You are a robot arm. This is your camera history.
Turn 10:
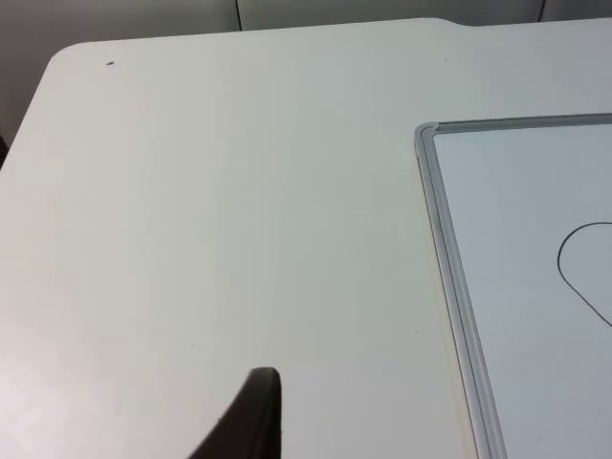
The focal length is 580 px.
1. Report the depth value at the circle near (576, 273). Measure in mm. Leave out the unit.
462
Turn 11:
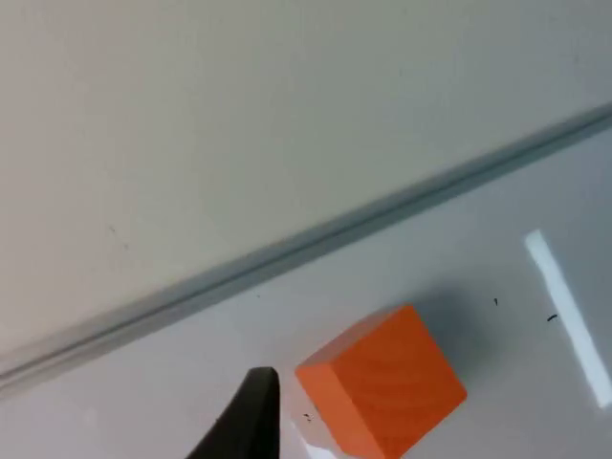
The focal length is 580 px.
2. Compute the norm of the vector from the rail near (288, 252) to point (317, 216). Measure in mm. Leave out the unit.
29
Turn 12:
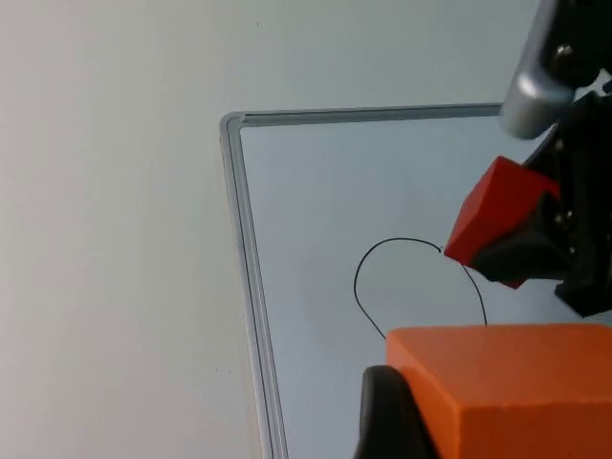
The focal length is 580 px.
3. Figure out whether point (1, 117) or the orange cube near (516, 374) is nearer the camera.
orange cube near (516, 374)
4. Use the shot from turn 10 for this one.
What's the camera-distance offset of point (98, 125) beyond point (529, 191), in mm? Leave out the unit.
110
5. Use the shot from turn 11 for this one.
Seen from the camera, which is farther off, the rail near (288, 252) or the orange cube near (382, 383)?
rail
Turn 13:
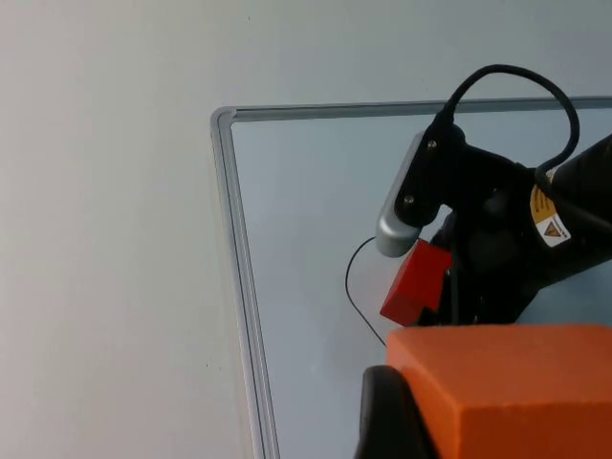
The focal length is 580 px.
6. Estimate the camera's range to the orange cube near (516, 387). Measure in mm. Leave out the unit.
97
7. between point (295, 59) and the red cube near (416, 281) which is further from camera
point (295, 59)
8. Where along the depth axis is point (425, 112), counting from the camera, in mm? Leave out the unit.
578
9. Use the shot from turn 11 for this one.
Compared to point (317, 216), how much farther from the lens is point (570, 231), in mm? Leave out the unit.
53
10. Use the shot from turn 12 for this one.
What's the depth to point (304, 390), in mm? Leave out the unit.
424
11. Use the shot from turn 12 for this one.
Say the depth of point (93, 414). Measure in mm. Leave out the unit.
398
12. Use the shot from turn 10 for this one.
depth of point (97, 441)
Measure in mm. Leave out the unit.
401
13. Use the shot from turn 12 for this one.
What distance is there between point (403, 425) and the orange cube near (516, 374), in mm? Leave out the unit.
27
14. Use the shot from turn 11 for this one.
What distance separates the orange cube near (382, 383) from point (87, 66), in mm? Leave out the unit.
220
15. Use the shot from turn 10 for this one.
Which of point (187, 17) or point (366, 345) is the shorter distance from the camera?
point (366, 345)
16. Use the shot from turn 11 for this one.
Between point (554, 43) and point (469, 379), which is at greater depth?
point (554, 43)
